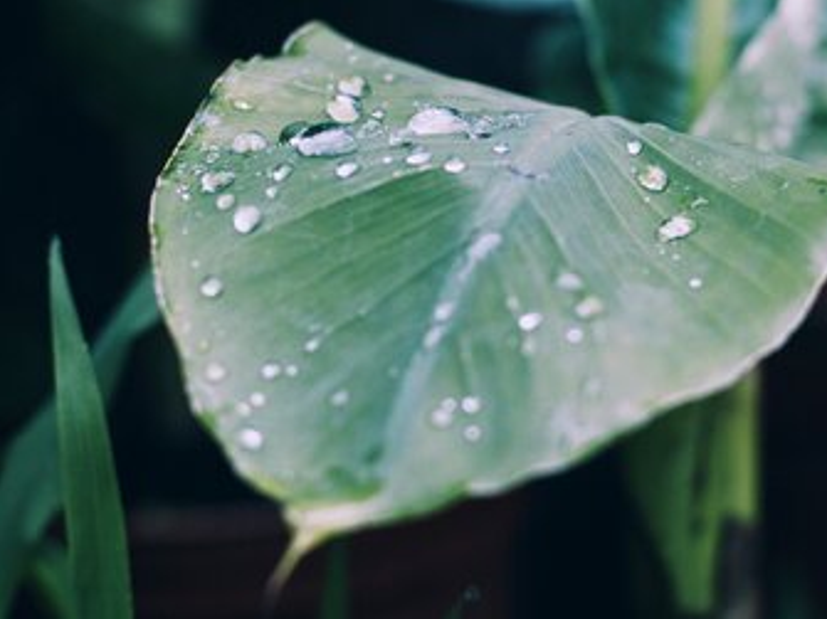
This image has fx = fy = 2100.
What distance is the small water bead at column 319, row 139 from the camera at?
Answer:
299 millimetres
What distance separates the spot at column 378, row 274 from the small water bead at column 319, row 139?
Answer:
32 millimetres
How far into the scene is the green leaf at column 460, row 277, counting from the camera?
Answer:
273 millimetres
What's the depth to the spot at column 378, row 274?
Answer:
276 millimetres
